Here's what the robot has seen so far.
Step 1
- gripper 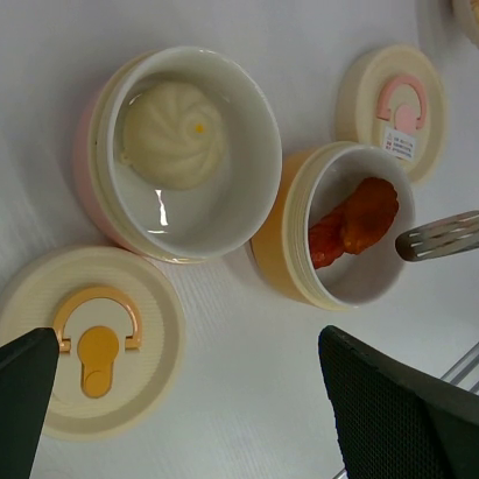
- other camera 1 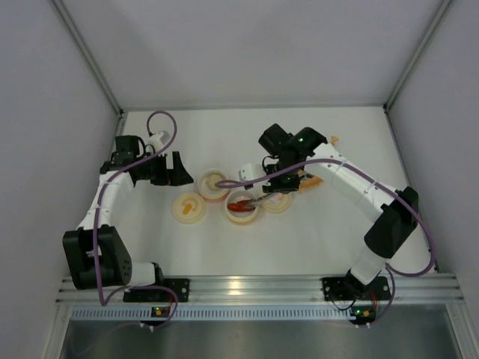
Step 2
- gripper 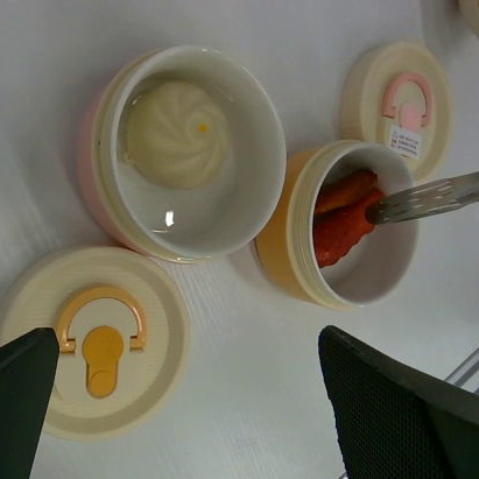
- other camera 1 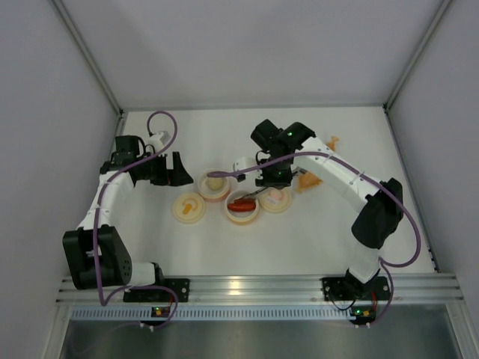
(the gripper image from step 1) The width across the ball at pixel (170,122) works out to 57mm.
